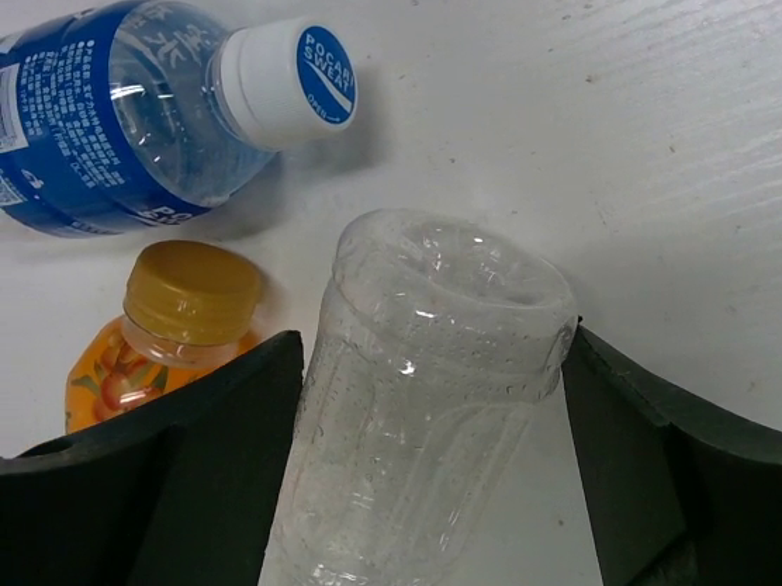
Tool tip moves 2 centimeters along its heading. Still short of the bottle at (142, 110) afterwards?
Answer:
Yes
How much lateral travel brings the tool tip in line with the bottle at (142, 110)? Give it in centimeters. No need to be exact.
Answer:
Left: 7 centimeters
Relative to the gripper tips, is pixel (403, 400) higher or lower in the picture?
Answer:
Lower
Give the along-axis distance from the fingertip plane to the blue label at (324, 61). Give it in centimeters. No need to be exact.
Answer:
5 centimeters
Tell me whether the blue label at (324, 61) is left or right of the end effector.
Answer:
Left
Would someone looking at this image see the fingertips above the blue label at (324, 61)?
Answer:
No
